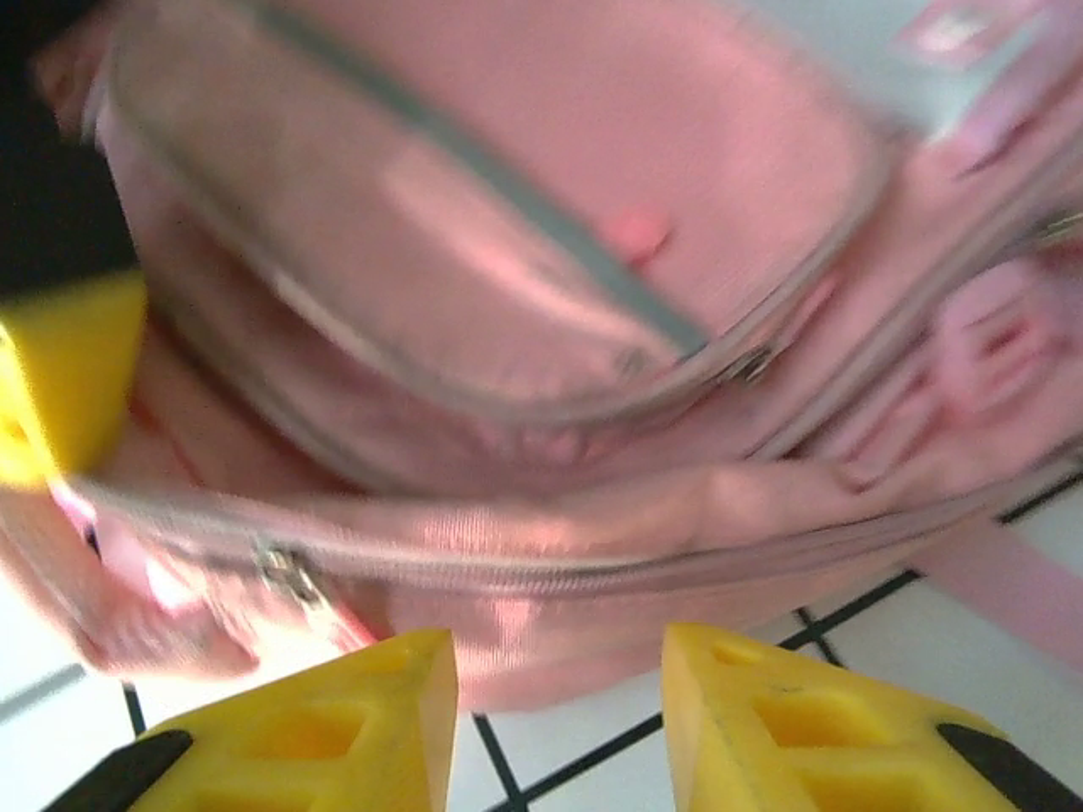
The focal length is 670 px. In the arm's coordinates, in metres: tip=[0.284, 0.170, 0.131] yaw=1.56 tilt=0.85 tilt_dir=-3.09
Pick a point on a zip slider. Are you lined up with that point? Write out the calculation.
Zip slider: at (280, 572)
Where the gripper would land if lowered vertically: (576, 669)
Error right in the picture: about -0.057 m
Error up in the picture: about 0.018 m
Picture right, in the arm's axes = (cos(yaw), sin(yaw)) = (cos(1.56), sin(1.56)) = (0.011, 1.000)
Picture up, in the arm's axes = (-sin(yaw), cos(yaw)) = (-1.000, 0.011)
Move = error right * picture right + error up * picture up = -0.057 * (0.011, 1.000) + 0.018 * (-1.000, 0.011) = (-0.019, -0.057) m
Target = tip + move = (0.284, 0.170) + (-0.019, -0.057) = (0.265, 0.113) m
Distance to move = sqrt((-0.019)^2 + (-0.057)^2) = 0.060 m
Lined up (within 0.02 m)? 0.060 >= 0.02, so no
